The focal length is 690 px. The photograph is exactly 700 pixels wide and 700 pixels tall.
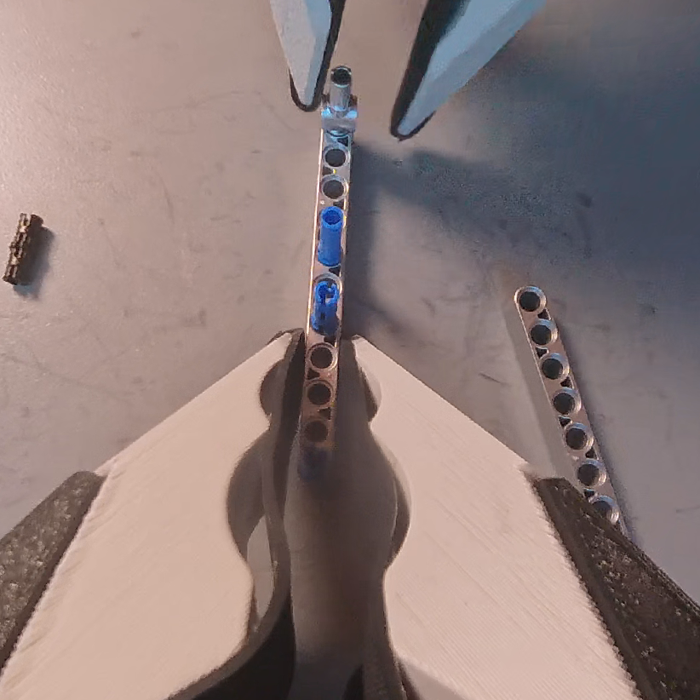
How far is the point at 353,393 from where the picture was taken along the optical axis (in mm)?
153

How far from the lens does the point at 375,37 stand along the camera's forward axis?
7.24 inches

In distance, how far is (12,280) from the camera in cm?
15.1

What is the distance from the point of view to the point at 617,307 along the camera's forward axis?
16.7 cm

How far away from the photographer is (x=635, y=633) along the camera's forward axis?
73mm

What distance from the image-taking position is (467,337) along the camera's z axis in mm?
161

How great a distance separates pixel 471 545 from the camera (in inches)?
3.30

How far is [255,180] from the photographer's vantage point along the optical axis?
6.62 inches
